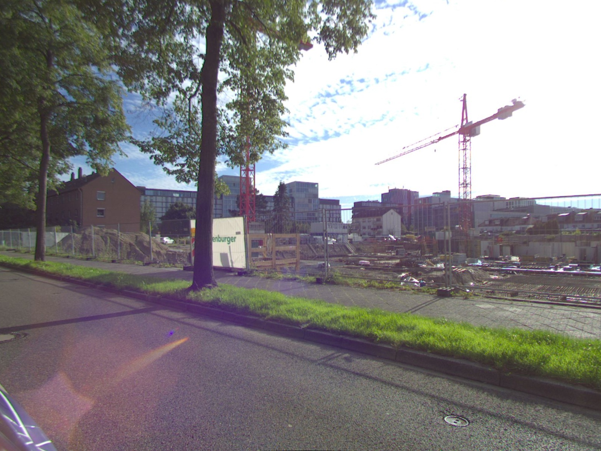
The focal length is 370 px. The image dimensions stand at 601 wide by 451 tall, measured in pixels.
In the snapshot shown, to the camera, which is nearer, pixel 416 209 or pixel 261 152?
pixel 416 209

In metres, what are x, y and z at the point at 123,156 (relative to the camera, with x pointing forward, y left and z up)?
(20.14, 9.43, 3.56)

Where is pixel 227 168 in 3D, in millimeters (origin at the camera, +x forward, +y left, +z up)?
(10815, 2089, 1594)

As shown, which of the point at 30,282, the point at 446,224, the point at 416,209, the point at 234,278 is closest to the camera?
the point at 446,224

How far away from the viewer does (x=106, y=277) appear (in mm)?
12122

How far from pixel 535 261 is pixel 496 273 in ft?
56.9

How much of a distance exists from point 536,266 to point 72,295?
173ft

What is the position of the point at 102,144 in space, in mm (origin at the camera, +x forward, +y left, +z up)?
(18807, 9810, 3918)

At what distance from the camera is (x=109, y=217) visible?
64.2m

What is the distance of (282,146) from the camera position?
9.56m

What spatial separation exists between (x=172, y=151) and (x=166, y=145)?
768 mm

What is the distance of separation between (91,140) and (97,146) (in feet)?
4.36

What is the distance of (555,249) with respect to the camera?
66.5 metres

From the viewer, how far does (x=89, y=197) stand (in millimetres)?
62093

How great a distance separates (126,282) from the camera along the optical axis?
10.8 meters

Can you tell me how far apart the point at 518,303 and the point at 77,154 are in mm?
28155

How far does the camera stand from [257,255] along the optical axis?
14416 millimetres

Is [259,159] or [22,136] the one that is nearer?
[259,159]

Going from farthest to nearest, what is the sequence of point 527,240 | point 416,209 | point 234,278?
point 527,240, point 234,278, point 416,209

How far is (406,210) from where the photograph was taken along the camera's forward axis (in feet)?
28.6

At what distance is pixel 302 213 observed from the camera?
436 inches

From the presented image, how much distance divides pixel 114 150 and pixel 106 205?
49.4 m

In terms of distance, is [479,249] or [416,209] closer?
[416,209]
